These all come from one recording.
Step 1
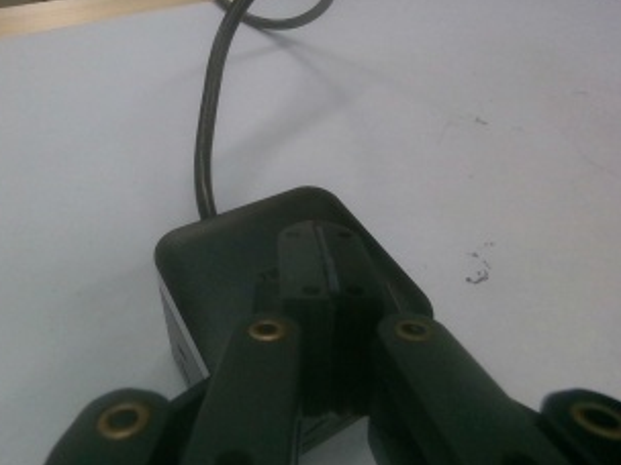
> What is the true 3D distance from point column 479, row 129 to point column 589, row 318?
Taking depth into account, point column 479, row 129 and point column 589, row 318 are 5.3 in apart.
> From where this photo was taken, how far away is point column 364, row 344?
Point column 364, row 344 sits 3.1 in from the camera.
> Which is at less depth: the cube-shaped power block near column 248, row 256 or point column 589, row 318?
Between the cube-shaped power block near column 248, row 256 and point column 589, row 318, the one closer to the camera is the cube-shaped power block near column 248, row 256.
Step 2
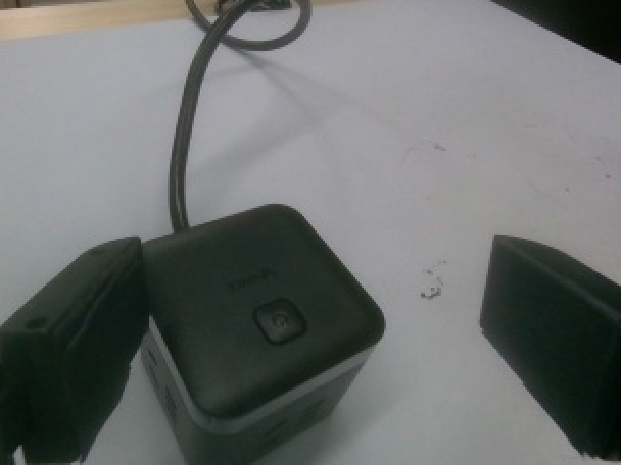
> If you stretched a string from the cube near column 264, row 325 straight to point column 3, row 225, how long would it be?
Point column 3, row 225 lies at a distance from the cube near column 264, row 325 of about 5.8 in.
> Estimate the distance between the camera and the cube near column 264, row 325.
From the viewpoint of this photo, the cube near column 264, row 325 is 4.5 in away.
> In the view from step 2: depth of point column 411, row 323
The distance from the camera to point column 411, row 323 is 8.0 in.
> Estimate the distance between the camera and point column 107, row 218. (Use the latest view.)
The camera sees point column 107, row 218 at a depth of 8.0 in.
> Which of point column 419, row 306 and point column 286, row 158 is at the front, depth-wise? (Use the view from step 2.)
Between point column 419, row 306 and point column 286, row 158, the one that comes first in depth is point column 419, row 306.
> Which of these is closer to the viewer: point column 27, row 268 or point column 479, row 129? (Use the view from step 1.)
Looking at point column 27, row 268 and point column 479, row 129, what sits nearer the lens is point column 27, row 268.
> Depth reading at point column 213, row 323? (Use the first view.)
The photo places point column 213, row 323 at a depth of 3.8 in.
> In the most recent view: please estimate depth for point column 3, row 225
The distance from the camera to point column 3, row 225 comes out to 7.4 in.
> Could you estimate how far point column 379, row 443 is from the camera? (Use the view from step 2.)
The camera is separated from point column 379, row 443 by 6.4 in.
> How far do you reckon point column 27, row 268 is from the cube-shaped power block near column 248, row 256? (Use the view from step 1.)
The 3D distance between point column 27, row 268 and the cube-shaped power block near column 248, row 256 comes to 4.5 in.
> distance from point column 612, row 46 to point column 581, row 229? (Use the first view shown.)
The actual distance between point column 612, row 46 and point column 581, row 229 is close to 10.0 in.
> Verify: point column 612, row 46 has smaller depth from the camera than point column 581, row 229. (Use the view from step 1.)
No.
